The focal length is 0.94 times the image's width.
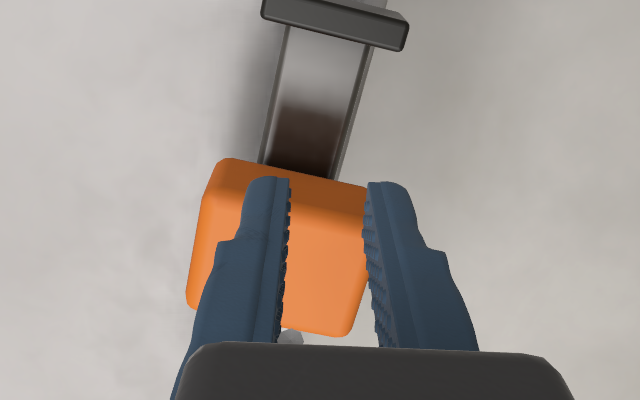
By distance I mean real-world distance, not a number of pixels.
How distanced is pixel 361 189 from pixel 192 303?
0.329 ft

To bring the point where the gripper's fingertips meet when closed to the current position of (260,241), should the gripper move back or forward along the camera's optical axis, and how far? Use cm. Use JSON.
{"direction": "back", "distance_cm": 4.0}

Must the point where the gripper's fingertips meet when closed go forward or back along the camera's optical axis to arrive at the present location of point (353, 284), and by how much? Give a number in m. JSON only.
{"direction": "forward", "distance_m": 0.115}

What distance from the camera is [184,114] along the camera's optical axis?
351 millimetres

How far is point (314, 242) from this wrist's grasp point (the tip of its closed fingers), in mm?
107

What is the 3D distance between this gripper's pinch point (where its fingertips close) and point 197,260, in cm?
12.8

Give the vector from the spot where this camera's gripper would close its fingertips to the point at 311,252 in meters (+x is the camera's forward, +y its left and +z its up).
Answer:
(0.107, 0.006, -0.022)

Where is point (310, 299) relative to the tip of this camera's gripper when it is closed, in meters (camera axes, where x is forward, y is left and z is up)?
(0.118, 0.006, -0.046)

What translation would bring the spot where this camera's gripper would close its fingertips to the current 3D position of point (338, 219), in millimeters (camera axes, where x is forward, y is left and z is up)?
(104, -6, -7)

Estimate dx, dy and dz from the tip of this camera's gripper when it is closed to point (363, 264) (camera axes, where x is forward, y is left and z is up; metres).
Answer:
(0.111, -0.018, -0.028)

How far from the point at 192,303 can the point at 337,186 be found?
3.58 inches

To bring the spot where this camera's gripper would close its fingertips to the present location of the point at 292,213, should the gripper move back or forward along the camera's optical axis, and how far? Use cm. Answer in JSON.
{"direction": "forward", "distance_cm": 10.1}

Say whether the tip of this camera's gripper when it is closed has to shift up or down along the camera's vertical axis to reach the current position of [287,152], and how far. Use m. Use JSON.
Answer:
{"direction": "up", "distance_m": 0.028}

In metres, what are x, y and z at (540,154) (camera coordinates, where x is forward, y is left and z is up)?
(1.196, -0.439, 0.090)

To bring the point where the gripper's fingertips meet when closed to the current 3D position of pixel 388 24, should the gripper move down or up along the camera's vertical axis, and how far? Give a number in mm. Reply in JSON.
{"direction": "up", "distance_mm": 83}

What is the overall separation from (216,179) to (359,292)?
0.282 feet

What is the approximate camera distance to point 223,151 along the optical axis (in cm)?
36.1

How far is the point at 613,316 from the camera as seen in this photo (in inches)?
53.66

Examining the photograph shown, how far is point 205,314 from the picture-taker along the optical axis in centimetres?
10.5

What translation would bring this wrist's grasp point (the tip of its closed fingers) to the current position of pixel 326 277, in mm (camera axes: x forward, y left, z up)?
(113, -1, -34)
